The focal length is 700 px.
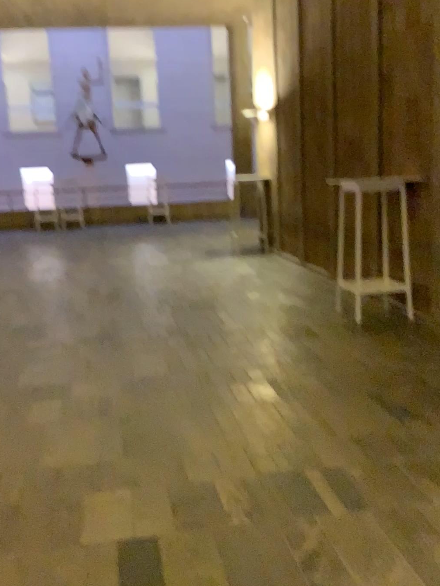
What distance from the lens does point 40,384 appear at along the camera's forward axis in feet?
14.9

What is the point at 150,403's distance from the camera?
4.11 meters

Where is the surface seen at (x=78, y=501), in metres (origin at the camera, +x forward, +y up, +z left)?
(2.94, -0.89, 0.60)

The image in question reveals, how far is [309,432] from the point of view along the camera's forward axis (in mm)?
3588

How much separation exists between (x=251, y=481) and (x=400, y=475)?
66cm

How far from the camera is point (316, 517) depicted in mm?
2731

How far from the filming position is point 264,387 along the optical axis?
4.32 metres

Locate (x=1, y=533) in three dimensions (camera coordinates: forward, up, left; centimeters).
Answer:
(270, -94, 85)

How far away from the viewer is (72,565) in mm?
2452

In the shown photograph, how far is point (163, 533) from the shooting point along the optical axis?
265 centimetres

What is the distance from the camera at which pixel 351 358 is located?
487 centimetres

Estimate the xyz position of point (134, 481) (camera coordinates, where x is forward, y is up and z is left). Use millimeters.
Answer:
(3109, -847, 384)

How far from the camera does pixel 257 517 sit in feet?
9.02
